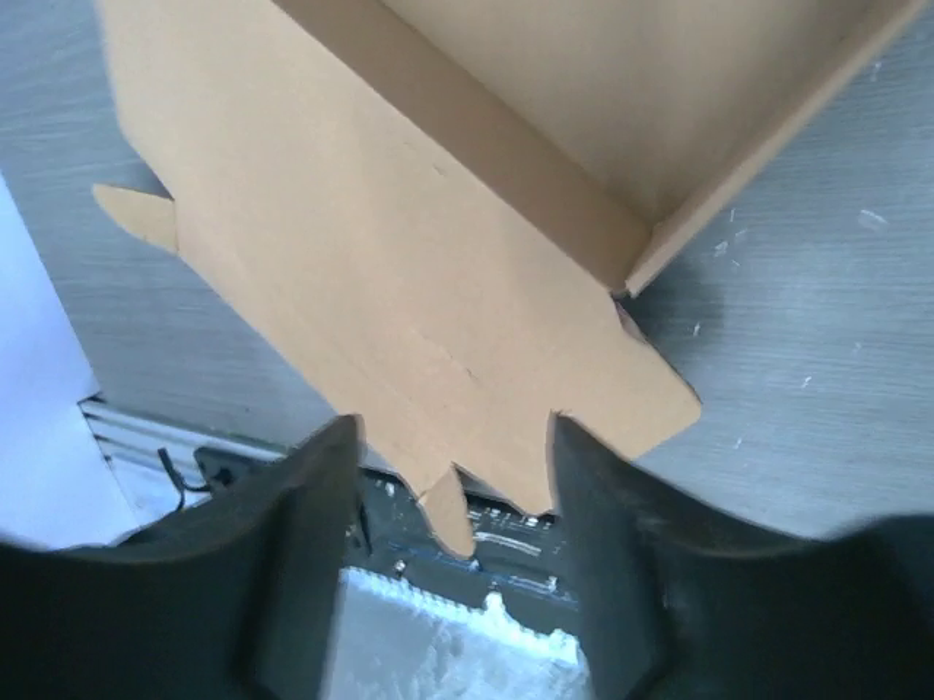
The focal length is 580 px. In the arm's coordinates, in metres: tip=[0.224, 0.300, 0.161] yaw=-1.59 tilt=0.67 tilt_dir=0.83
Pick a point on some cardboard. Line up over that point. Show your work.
Cardboard: pixel (426, 254)
Spot straight below the gripper: (576, 312)
Offset right in the picture ~ -0.073 m
Offset up in the picture ~ 0.012 m
Picture right, in the arm's axes = (cos(yaw), sin(yaw)) = (cos(-1.59), sin(-1.59)) = (-0.019, -1.000)
Picture up, in the arm's axes = (-sin(yaw), cos(yaw)) = (1.000, -0.019)
Move = offset right * picture right + offset up * picture up = -0.073 * (-0.019, -1.000) + 0.012 * (1.000, -0.019) = (0.013, 0.073) m
Target = tip + move = (0.224, 0.300) + (0.013, 0.073) = (0.237, 0.373) m
Length of the move = sqrt(0.013**2 + 0.073**2) = 0.074 m
Lined up already (within 0.02 m)? 0.074 >= 0.02, so no
